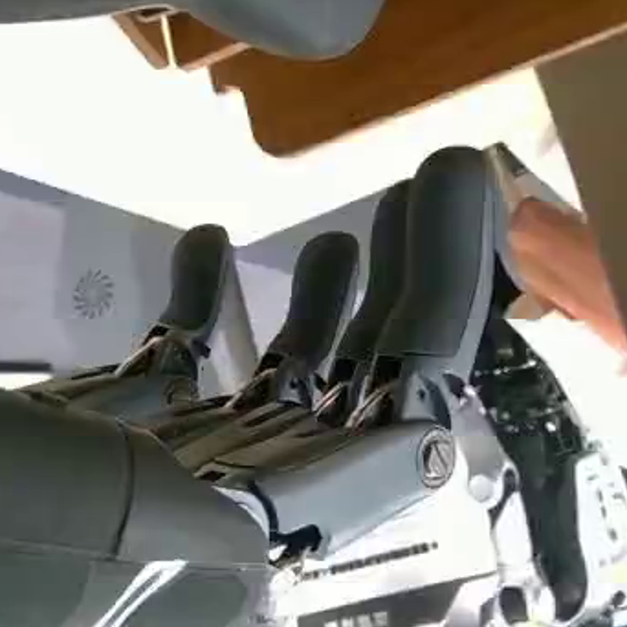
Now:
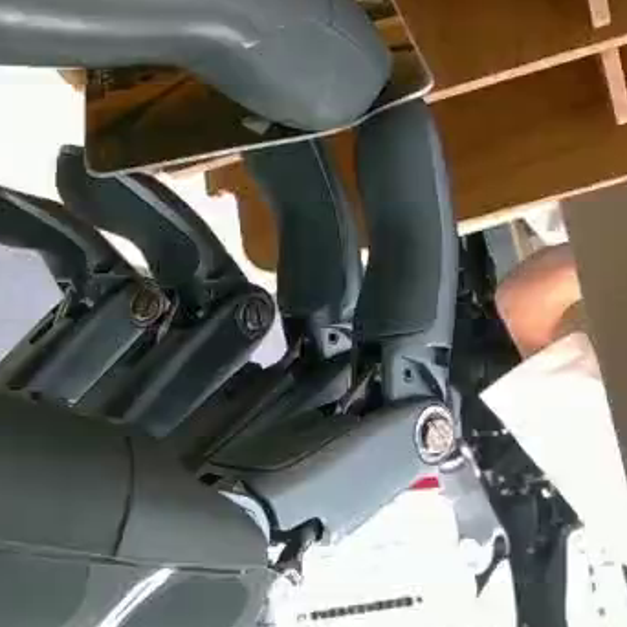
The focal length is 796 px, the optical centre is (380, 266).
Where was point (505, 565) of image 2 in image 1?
[516, 498]
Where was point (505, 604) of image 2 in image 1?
[518, 536]
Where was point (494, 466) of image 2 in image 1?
[498, 403]
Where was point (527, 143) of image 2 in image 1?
[515, 7]
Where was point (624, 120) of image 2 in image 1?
out of view
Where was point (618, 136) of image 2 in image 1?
out of view
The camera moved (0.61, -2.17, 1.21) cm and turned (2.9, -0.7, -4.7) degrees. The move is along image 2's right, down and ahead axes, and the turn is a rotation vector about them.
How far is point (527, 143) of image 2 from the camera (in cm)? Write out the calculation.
In image 1: (515, 7)
Lens distortion: small
Without the rotation = (515, 7) rotated by (-2.9, 0.7, 4.7) degrees = (542, 62)
Parallax in y = 62 − 143 = -81 px
Pixels from centre = 62 − 266 = -204 px
Depth = (focal length × move down − pixels from centre × move ahead) / parallax = (796 × (-2.17) − (-204) × 1.21) / (-81) = (-1727.32 − (-246.84)) / (-81) = -1480.48 / (-81) = 18.3 cm
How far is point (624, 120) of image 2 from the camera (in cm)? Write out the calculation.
In image 1: out of view, so can't triangulate
Depth by eye ≈ 17.1 cm
